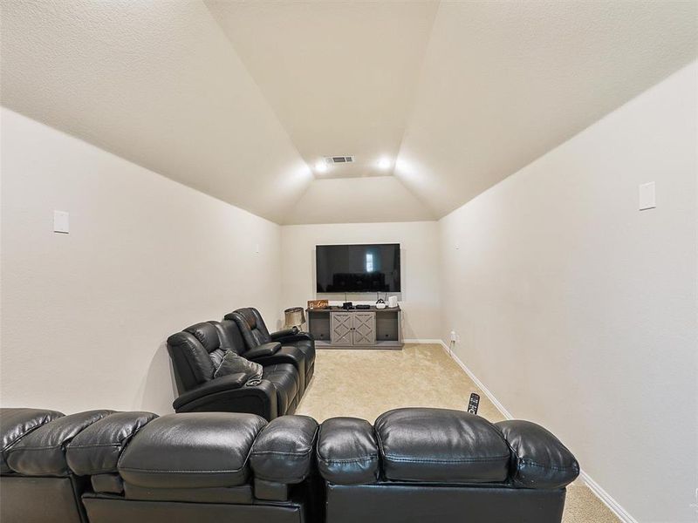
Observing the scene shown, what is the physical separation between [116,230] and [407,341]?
497 centimetres

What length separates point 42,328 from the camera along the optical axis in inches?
61.1

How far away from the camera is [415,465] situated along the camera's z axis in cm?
78

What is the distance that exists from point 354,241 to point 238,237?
2.50 metres

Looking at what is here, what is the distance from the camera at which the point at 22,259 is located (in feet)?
4.82

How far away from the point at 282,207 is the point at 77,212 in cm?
338

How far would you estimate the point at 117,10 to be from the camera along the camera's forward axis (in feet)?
4.33

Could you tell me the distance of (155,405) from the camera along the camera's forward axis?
7.73 ft

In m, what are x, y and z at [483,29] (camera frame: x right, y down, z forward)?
(0.76, -1.31, 1.55)

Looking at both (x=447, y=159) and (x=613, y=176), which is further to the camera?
(x=447, y=159)

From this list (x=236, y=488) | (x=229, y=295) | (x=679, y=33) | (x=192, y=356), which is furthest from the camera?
(x=229, y=295)

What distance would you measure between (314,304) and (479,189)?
3.57 meters

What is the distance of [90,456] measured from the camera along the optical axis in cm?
83

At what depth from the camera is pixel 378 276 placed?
558cm

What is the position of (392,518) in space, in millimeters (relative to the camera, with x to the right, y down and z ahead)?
(126, 752, 810)

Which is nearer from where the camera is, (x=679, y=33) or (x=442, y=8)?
(x=679, y=33)

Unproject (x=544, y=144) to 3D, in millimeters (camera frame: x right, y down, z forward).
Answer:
(1468, -879, 2074)

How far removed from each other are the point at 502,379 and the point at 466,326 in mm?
1196

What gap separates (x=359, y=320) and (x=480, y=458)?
14.8 feet

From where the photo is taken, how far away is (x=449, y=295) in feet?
16.0

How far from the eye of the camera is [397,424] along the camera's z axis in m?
0.88

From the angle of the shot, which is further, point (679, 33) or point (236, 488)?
point (679, 33)

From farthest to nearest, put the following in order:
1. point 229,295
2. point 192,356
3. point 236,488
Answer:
point 229,295 → point 192,356 → point 236,488
